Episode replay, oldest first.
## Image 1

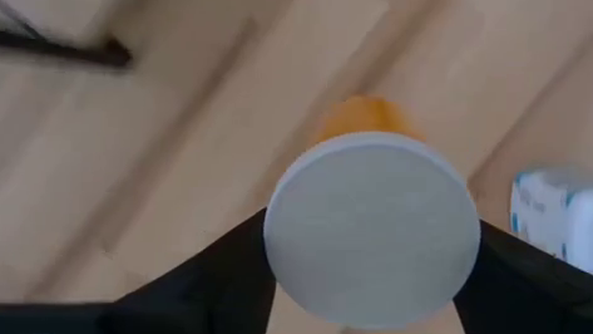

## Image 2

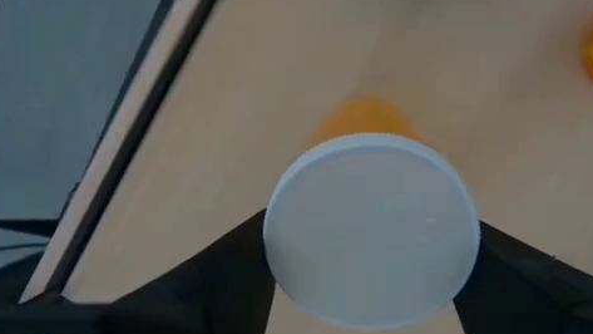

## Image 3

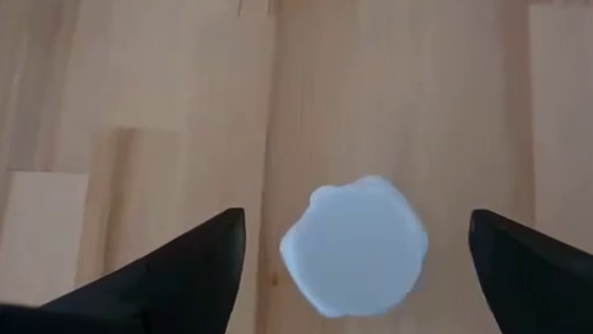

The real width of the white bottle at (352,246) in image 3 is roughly 4.3 cm.
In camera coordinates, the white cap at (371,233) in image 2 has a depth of 8.0 cm.
